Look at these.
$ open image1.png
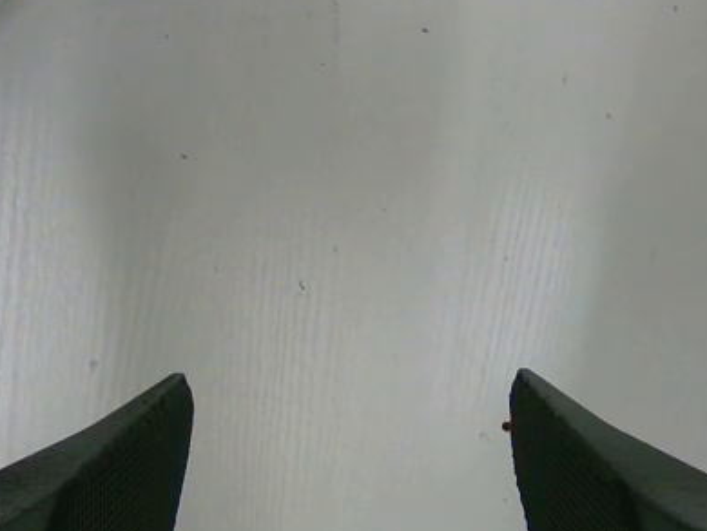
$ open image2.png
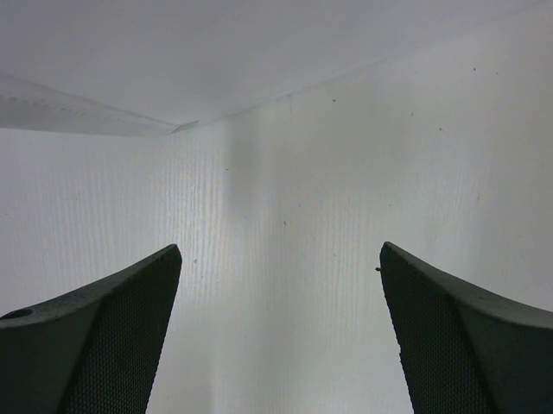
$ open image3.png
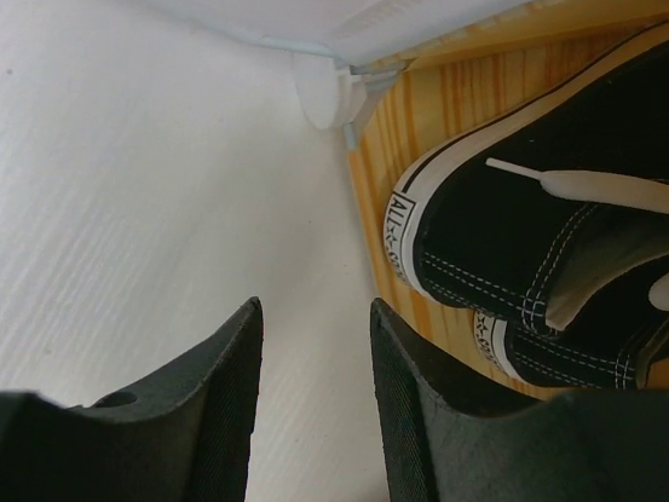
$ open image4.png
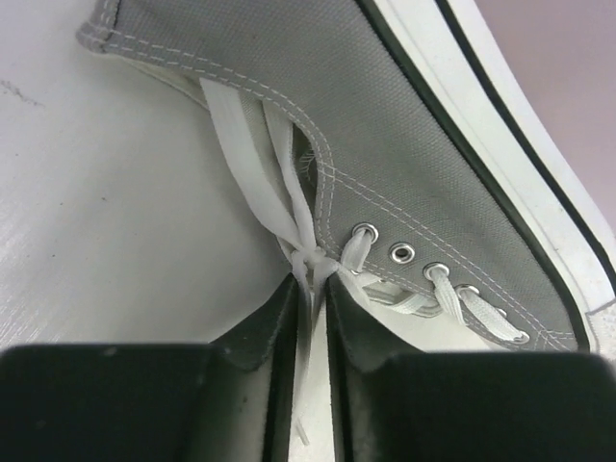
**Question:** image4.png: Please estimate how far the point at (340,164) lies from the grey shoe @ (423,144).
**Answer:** 27 mm

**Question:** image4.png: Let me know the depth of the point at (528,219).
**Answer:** 115 mm

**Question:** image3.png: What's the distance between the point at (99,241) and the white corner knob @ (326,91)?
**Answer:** 102 mm

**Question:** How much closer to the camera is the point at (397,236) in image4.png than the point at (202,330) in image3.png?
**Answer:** 53 mm

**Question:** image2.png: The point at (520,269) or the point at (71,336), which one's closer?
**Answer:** the point at (71,336)

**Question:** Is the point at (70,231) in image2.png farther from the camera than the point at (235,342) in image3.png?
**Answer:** yes

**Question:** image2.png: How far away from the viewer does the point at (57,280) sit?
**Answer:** 285 mm

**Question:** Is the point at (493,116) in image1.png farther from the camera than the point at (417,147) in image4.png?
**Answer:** yes

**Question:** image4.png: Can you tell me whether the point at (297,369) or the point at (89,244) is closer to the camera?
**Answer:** the point at (89,244)

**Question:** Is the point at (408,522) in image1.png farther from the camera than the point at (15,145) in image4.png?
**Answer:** yes

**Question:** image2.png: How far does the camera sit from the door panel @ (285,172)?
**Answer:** 287 mm

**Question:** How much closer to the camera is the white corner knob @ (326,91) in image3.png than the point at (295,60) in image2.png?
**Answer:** 89 mm

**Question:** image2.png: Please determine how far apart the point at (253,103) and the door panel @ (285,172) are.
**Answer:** 63 mm

